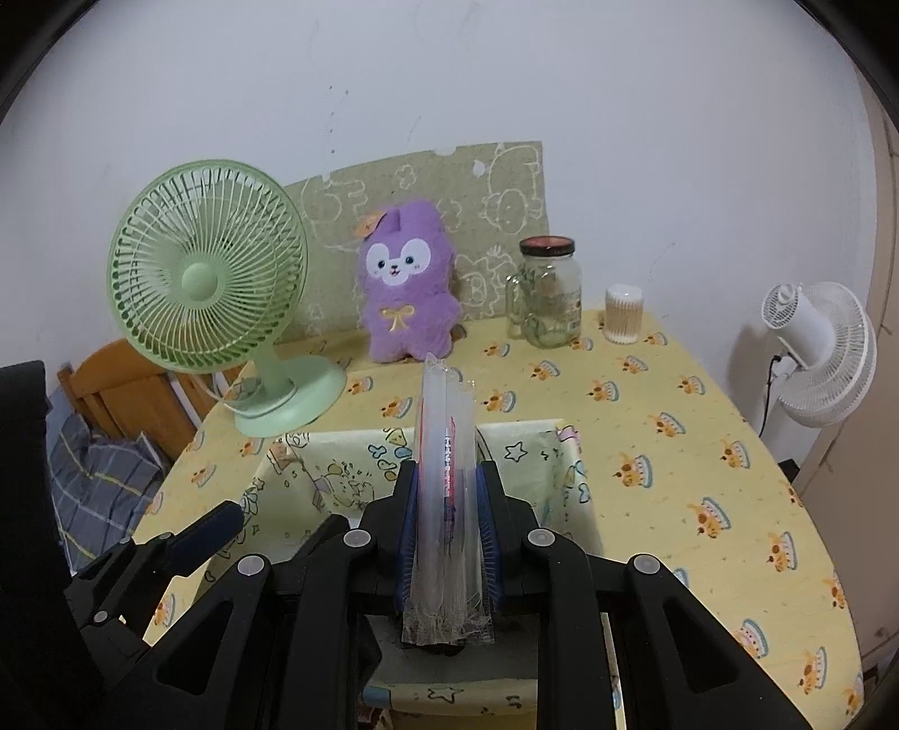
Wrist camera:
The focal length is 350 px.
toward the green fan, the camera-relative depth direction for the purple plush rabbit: closer
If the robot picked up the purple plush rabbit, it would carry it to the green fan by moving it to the left in the frame.
